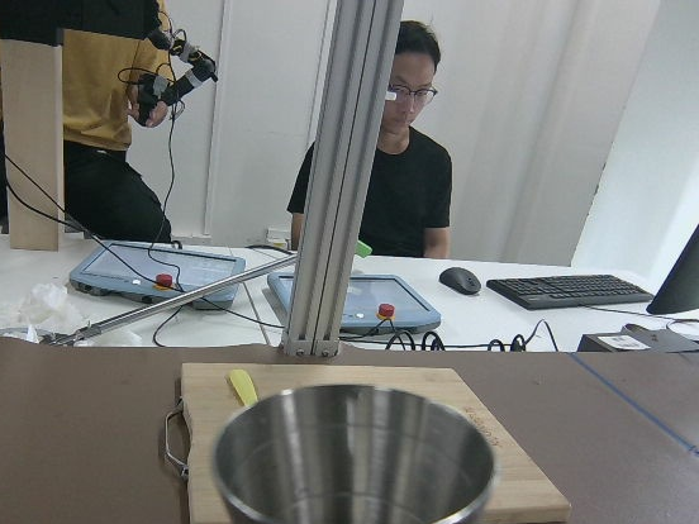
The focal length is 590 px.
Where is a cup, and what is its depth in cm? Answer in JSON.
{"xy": [356, 494], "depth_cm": 15.0}
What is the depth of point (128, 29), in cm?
107.9
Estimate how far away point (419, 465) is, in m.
0.142
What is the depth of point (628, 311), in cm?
138.0
